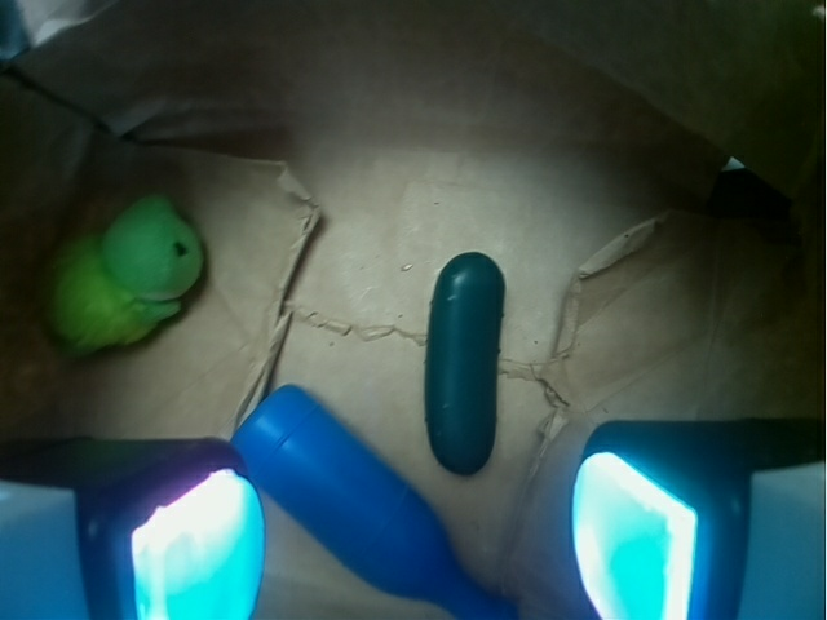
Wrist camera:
Query: If this photo were printed on clear film and viewed from the back, would the green plush toy be on the left or right of the blue bottle at [348, 516]?
Result: right
Query: Nudging the green plush toy so it sits nearer the image's vertical centre line means moving it which way, right or left?
Result: right
